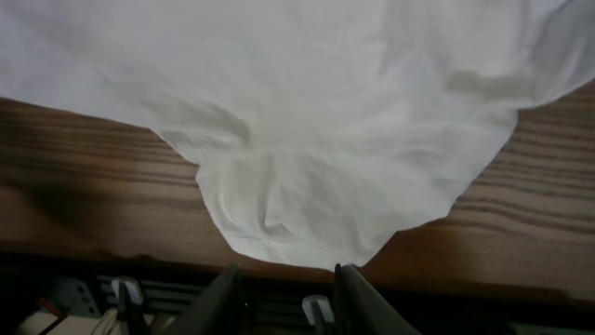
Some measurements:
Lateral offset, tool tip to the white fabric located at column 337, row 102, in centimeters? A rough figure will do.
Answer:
right: 3 centimeters
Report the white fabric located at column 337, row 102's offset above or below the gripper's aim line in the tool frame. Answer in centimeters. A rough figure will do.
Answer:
up: 2 centimeters
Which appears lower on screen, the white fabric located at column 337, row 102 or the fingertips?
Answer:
the fingertips
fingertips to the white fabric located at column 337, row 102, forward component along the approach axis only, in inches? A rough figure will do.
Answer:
about 6 inches
